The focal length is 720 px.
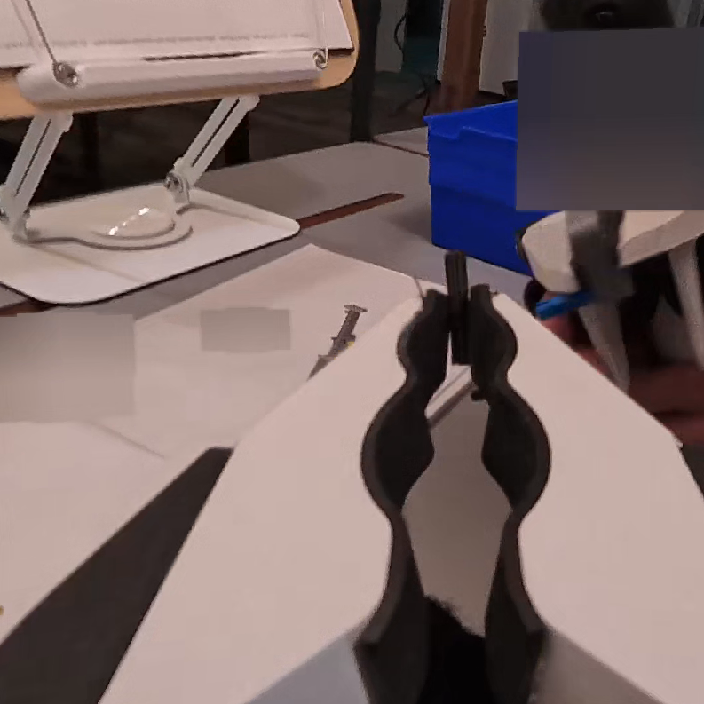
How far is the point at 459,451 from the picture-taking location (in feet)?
1.14

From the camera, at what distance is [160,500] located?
0.09 metres

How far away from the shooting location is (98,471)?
12.47 inches

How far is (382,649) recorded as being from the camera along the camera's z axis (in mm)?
69

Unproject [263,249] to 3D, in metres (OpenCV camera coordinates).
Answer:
(-0.063, -0.078, 0.580)

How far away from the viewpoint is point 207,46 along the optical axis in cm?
48.2

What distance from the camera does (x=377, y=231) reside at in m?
0.63

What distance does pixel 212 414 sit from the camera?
366 millimetres

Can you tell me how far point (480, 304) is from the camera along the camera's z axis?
0.416 feet

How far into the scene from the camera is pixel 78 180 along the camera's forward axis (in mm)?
2526
